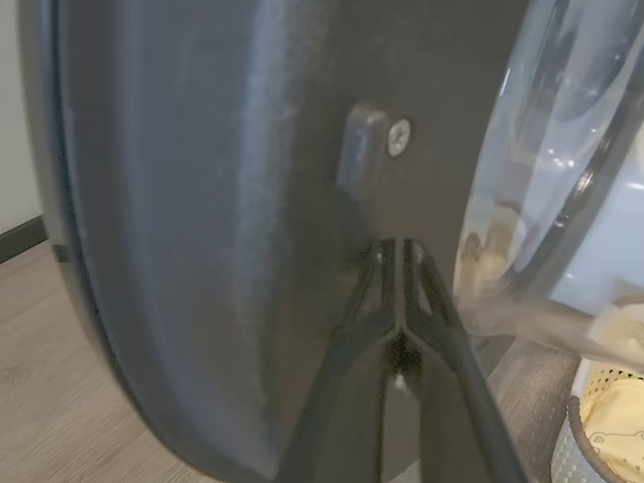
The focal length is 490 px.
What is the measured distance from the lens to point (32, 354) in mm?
737

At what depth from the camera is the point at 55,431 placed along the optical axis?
0.66 meters

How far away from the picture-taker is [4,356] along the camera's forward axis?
28.99 inches

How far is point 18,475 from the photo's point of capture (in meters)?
0.62

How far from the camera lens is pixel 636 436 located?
476 millimetres

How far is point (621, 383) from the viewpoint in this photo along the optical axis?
21.02 inches

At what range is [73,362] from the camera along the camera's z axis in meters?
0.73

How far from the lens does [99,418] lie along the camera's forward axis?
2.182 feet
